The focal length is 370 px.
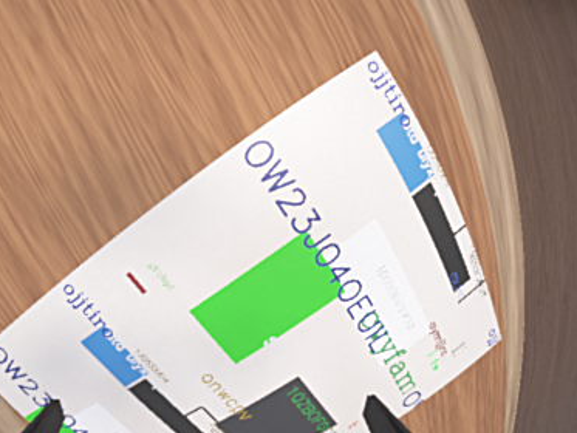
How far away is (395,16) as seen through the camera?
17.2 centimetres

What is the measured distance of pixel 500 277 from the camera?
0.224m

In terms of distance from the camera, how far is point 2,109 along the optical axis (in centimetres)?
13.8

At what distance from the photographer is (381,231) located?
0.194 meters

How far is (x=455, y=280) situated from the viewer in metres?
0.213

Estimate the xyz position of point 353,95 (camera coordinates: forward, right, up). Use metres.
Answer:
(0.176, 0.033, 0.059)

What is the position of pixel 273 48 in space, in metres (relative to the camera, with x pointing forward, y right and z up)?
(0.163, -0.005, 0.078)

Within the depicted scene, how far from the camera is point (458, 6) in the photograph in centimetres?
18.0

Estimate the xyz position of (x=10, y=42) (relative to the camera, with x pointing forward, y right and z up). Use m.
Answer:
(0.132, -0.129, 0.090)

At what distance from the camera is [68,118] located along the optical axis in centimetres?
14.8

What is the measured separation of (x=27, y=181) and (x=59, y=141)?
0.027 m

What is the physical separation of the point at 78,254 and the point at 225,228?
0.075 meters

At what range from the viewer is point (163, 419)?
19.3 centimetres

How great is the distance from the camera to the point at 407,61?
0.585 ft
